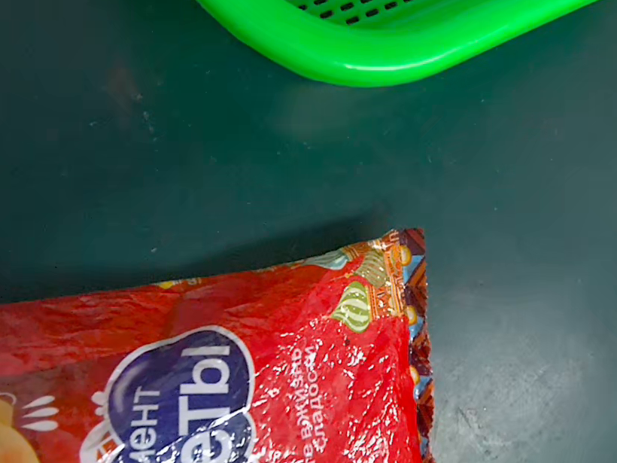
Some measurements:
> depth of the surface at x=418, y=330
roughly 23.3 centimetres
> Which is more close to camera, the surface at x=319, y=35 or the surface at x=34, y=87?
the surface at x=319, y=35
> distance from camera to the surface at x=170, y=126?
roughly 24.6 centimetres
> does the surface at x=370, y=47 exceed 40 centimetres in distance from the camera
nope
